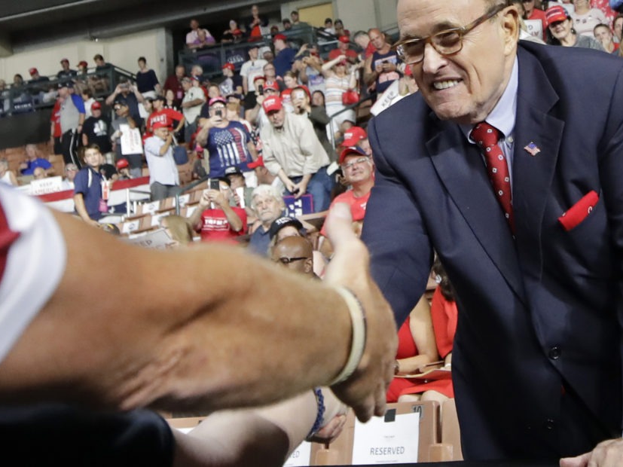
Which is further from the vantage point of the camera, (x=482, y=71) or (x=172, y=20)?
(x=172, y=20)

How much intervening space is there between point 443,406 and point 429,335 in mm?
765

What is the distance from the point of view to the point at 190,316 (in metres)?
0.77

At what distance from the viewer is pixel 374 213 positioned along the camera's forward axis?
2.06 metres

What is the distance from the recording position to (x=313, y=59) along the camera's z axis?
11809 mm

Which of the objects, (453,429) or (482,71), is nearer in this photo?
(482,71)

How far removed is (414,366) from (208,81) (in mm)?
11681

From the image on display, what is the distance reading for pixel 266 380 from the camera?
2.78ft

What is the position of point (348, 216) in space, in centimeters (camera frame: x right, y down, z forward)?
(5, -3, 130)

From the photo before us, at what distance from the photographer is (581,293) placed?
194 cm

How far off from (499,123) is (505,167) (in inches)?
4.0

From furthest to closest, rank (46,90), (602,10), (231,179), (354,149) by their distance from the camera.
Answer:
1. (46,90)
2. (231,179)
3. (602,10)
4. (354,149)

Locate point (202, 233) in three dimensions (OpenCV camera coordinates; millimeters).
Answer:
(-1001, -3, 7978)

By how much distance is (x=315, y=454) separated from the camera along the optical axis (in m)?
4.26

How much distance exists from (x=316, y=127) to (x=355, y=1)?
27.3ft

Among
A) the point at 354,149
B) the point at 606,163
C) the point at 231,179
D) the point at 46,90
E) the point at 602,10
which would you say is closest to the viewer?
the point at 606,163

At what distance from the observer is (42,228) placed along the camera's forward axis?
68 cm

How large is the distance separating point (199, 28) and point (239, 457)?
18593 mm

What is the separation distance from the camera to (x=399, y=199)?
81.3 inches

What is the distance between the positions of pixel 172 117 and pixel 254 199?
18.1ft

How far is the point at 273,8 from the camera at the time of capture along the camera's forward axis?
1891cm

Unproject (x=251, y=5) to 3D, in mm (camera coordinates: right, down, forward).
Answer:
(-1323, -4999, 19130)

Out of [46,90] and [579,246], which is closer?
[579,246]
